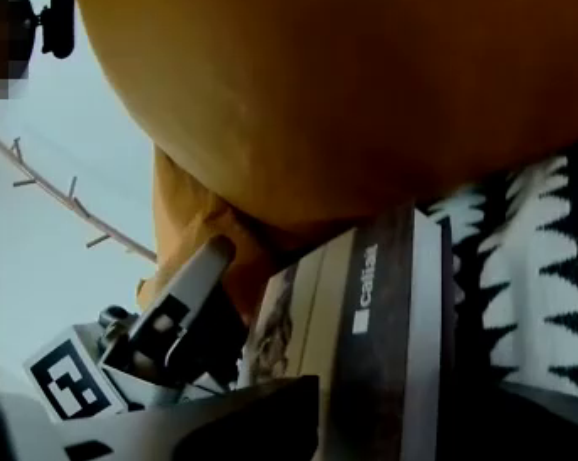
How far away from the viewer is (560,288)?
52mm

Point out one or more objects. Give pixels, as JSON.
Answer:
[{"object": "book", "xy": [376, 360]}]

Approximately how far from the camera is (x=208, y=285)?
0.22m

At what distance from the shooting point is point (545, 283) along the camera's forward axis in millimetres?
59

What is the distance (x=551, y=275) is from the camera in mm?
57

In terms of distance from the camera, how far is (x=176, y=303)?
20.5 centimetres

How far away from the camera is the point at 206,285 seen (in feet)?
0.71

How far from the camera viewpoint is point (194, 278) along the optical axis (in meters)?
0.21

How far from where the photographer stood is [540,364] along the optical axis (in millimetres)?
50
